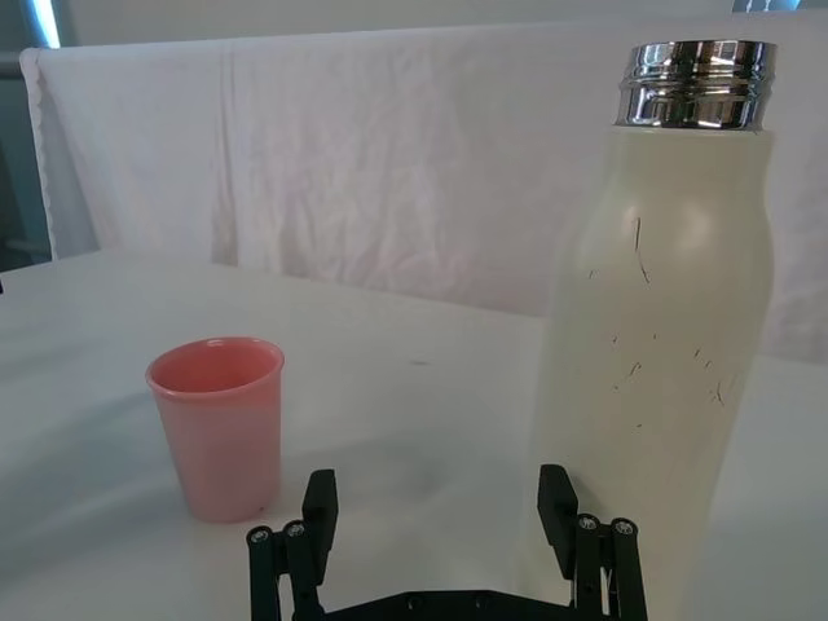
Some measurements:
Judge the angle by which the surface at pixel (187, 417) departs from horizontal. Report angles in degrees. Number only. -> 84
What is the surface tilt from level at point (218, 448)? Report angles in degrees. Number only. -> 84
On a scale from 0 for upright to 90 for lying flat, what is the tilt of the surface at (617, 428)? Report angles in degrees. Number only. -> 1
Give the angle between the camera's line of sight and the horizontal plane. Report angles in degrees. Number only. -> 20
